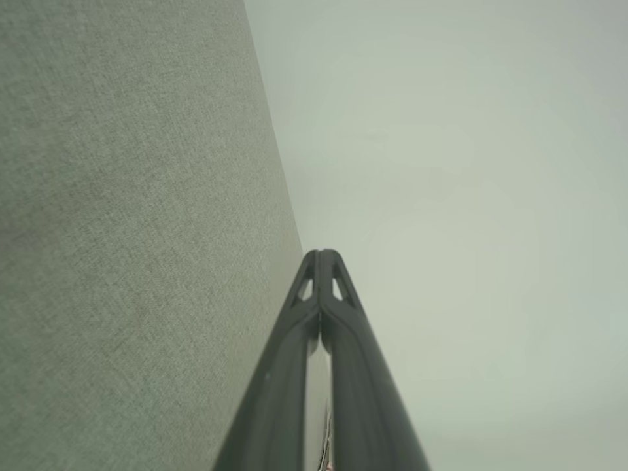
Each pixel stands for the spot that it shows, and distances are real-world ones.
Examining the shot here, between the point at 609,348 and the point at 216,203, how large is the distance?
0.92 metres

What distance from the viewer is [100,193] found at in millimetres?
123

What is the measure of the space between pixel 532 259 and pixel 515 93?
0.32 m

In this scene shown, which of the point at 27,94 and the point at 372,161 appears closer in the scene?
the point at 27,94

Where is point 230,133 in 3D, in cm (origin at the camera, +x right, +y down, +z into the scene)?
(-5.8, -7.1, 21.9)

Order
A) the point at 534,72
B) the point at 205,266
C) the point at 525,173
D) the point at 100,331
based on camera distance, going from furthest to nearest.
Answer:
the point at 525,173, the point at 534,72, the point at 205,266, the point at 100,331

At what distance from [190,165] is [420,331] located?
2.405ft

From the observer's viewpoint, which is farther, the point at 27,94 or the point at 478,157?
the point at 478,157

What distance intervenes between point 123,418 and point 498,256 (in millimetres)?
668

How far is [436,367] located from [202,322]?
80.7 cm

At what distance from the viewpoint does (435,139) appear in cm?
53.3

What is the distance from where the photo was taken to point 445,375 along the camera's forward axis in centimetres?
83.6

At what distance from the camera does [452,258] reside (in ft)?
2.13

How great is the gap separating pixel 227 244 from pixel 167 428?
0.10 meters

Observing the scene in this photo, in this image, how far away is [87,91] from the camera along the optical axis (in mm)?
117

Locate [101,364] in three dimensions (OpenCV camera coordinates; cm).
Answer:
(-8.5, 5.1, 12.6)

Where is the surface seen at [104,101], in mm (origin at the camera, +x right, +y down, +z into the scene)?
(-83, -53, 123)

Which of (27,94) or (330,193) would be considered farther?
(330,193)

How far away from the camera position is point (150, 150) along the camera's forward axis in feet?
0.48

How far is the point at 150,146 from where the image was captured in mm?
145

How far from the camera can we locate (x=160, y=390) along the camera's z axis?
15.4 cm

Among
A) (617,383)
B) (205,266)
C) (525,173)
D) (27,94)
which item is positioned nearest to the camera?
(27,94)

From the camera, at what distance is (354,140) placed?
557 millimetres
